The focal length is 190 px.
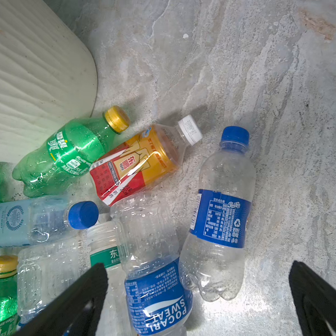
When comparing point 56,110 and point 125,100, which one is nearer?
point 56,110

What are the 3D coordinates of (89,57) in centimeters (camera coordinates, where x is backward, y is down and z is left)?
(-31.8, -16.3, 11.9)

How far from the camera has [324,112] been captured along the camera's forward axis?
0.188 metres

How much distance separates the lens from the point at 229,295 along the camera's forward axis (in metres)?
0.164

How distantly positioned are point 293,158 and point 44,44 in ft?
1.021

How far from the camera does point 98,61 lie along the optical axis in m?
0.328

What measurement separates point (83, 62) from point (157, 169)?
0.203m

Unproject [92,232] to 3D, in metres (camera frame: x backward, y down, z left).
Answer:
(-0.243, 0.072, 0.086)

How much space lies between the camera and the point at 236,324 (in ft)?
0.659

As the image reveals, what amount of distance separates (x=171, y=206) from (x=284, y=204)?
5.36 inches

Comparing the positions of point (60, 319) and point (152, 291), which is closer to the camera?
point (60, 319)

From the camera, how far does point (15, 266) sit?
0.306 meters

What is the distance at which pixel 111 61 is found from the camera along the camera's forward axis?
31.8 cm

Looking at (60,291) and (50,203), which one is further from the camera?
(50,203)

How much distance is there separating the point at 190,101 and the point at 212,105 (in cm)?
3.1

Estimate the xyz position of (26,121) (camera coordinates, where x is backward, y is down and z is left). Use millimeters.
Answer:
(-252, -51, 163)

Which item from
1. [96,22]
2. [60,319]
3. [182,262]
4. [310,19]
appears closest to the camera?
[60,319]

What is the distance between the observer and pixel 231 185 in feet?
0.557

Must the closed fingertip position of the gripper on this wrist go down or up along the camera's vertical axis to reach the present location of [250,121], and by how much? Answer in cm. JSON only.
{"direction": "up", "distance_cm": 10.3}

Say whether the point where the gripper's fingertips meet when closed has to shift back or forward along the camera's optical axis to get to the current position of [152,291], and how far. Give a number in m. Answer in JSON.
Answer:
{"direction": "forward", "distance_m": 0.086}

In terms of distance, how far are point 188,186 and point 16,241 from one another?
220mm

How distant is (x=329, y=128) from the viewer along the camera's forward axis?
0.604 ft

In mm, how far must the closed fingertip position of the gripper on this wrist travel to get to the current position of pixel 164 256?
106

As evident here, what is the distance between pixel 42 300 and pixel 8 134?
0.594 ft

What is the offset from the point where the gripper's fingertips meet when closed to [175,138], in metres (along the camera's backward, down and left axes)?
(-0.116, -0.080, 0.003)

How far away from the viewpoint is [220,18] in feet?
0.828

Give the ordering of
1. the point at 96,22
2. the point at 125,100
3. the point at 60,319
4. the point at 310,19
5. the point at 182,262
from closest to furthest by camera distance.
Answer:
the point at 60,319 → the point at 182,262 → the point at 310,19 → the point at 125,100 → the point at 96,22
